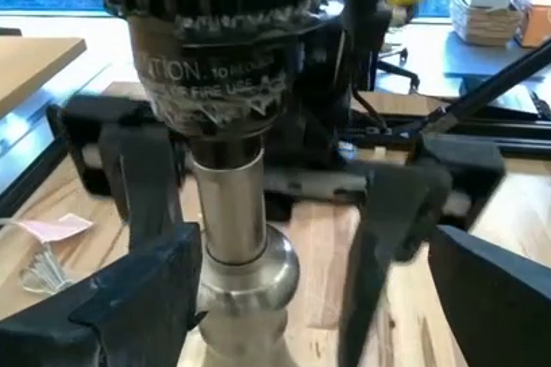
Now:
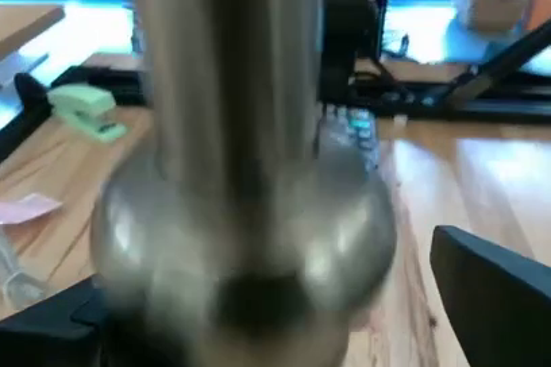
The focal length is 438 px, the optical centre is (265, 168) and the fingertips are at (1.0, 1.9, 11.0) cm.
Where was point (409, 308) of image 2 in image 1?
[374, 312]
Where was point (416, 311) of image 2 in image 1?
[380, 314]
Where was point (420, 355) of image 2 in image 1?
[380, 348]
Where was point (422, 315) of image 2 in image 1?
[384, 318]
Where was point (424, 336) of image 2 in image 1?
[384, 334]
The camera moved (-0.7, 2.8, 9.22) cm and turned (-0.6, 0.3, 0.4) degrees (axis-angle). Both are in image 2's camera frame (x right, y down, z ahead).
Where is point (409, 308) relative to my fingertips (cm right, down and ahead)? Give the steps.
Match in image 1: (374, 312)
Lens distortion: small
With the camera's turn undone = (374, 312) rotated by (0.6, -0.3, -0.4) degrees = (372, 306)
Disparity in x = 372 - 409 = -37 px
Pixels from centre = 372 - 265 = 107 px
Depth = (focal length * move right - pixels from centre * move ahead) / disparity = (438 * (-0.7) - 107 * 9.22) / (-37) = (-306.6 - 986.54) / (-37) = -1293.14 / (-37) = 34.9 cm
Right of the camera ≈ 11.6 cm
Down from the camera ≈ 11.3 cm
Offset = (right, down, depth) - fingertips = (11.6, 11.3, 34.9) - (1.0, 1.9, 11.0) = (10.6, 9.4, 23.9) cm
Between the fingers? no
